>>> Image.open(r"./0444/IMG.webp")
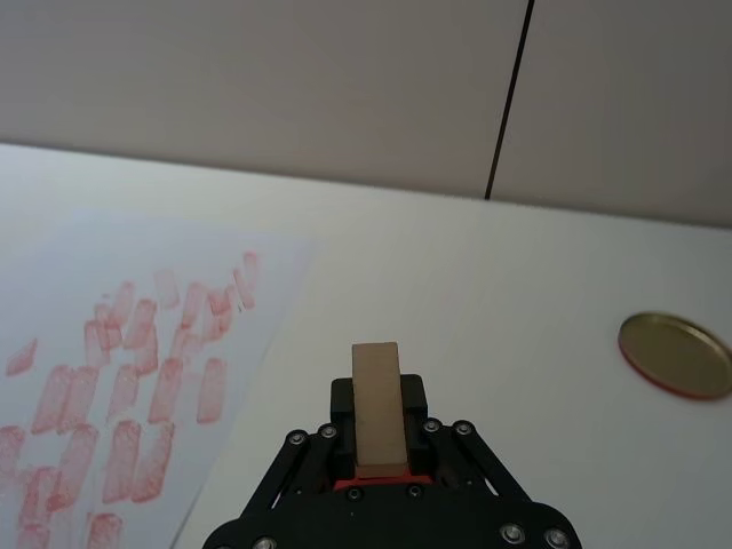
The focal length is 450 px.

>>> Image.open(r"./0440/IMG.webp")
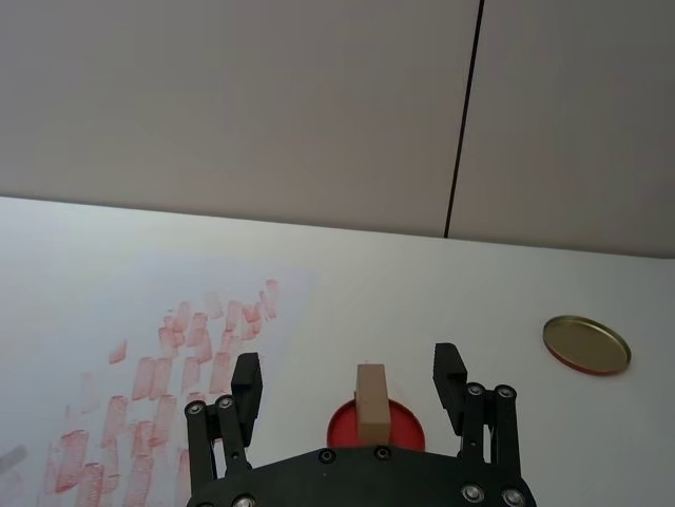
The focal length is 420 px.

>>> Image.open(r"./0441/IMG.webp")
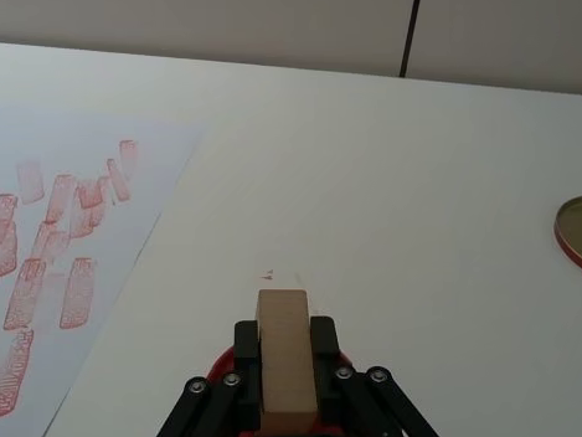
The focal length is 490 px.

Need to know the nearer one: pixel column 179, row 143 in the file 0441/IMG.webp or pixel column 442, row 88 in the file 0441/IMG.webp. pixel column 179, row 143 in the file 0441/IMG.webp
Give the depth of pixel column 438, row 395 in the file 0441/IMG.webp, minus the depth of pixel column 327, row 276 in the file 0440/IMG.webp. -22.0 cm
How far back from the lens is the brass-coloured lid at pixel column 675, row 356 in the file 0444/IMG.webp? about 27.4 cm
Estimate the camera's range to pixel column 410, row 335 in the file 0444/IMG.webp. about 28.4 cm
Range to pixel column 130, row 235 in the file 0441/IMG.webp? about 25.8 cm
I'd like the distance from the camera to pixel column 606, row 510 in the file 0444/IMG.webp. about 21.0 cm
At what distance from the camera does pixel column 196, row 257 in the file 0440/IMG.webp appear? about 45.2 cm
